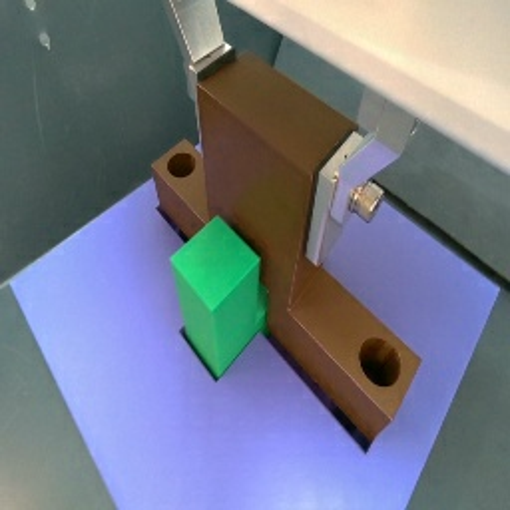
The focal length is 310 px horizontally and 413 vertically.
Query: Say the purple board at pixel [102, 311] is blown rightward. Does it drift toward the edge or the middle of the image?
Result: the middle
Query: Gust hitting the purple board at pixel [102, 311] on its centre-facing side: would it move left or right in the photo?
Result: left
